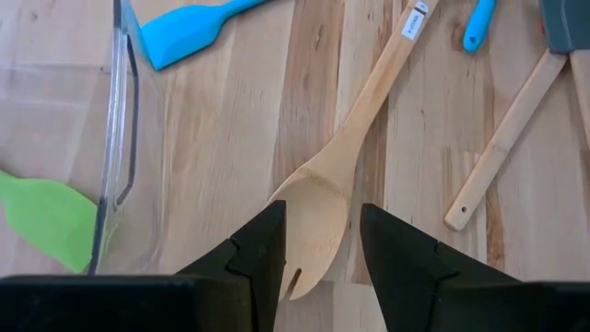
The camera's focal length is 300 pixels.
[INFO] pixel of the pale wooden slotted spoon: 346,167
